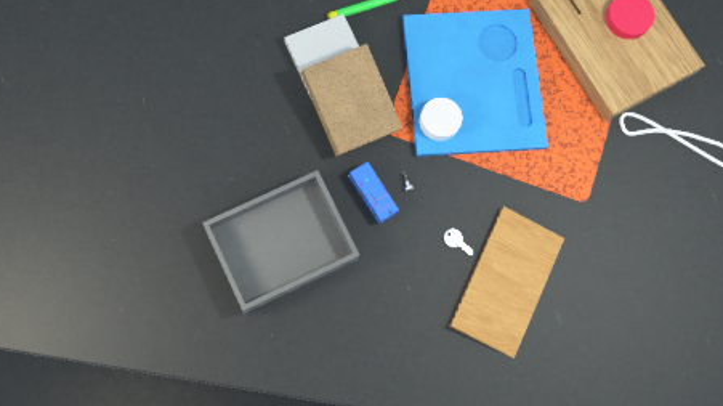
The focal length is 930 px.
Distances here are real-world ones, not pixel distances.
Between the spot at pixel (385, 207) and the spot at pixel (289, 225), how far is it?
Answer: 11.3 centimeters
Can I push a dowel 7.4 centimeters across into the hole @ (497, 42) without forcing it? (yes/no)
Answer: No
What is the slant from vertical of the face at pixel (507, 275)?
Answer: 82 deg
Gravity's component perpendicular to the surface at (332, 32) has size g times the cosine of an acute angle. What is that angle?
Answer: 0 deg
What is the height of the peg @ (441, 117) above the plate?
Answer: 1.8 centimeters
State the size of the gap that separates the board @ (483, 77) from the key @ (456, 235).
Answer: 9.0 centimeters
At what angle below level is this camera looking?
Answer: 77 deg
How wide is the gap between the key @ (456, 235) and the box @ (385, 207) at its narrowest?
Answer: 6.0 centimeters
